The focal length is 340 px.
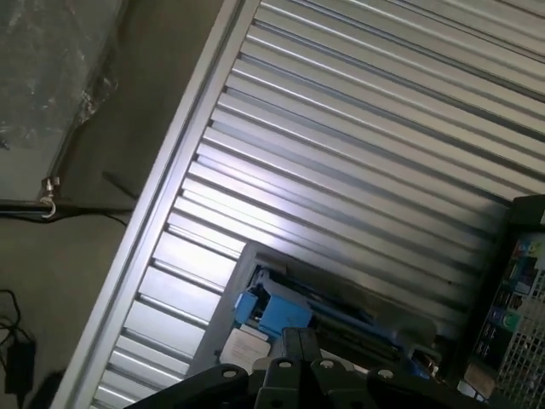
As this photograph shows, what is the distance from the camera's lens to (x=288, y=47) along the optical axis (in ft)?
1.180

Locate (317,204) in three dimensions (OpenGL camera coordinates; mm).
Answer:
(47, 4, -350)

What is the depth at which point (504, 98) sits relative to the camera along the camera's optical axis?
0.349 meters

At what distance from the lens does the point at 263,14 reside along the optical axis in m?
0.362

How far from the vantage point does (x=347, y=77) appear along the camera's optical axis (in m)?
0.356

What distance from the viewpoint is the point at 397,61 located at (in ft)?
1.165

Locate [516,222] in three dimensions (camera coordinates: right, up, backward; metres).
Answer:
(0.235, -0.014, -0.318)

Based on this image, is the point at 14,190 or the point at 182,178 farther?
the point at 14,190

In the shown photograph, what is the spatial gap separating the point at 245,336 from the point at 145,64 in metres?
1.194

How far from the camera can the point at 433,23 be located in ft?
1.166

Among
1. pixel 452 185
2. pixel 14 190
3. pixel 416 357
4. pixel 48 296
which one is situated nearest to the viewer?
pixel 416 357

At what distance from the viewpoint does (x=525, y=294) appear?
11.38 inches

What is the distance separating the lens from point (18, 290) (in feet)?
3.901

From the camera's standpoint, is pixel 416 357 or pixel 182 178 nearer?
pixel 416 357

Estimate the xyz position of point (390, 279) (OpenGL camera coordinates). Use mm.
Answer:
(122, -74, -344)

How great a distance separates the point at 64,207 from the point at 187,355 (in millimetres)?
266

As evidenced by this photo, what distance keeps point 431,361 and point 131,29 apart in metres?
1.403

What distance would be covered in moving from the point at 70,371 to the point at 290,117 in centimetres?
35.3

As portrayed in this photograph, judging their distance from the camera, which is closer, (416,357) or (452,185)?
(416,357)

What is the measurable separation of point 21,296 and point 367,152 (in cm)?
135.3

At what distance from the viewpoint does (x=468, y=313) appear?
33.5cm

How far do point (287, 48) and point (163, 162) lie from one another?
180 millimetres

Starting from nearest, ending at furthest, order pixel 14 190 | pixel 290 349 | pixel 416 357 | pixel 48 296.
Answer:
pixel 290 349 → pixel 416 357 → pixel 14 190 → pixel 48 296
